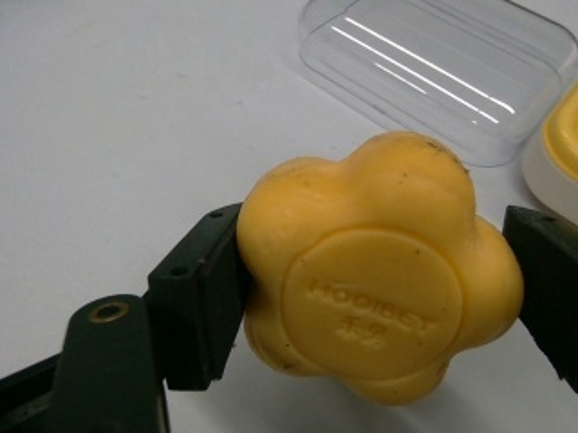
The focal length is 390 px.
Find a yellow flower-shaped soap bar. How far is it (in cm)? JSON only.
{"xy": [383, 269], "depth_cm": 7.1}
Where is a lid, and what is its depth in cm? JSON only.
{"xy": [454, 73], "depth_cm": 21.1}
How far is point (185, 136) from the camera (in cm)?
18.0
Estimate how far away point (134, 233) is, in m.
0.15
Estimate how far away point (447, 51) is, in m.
0.22
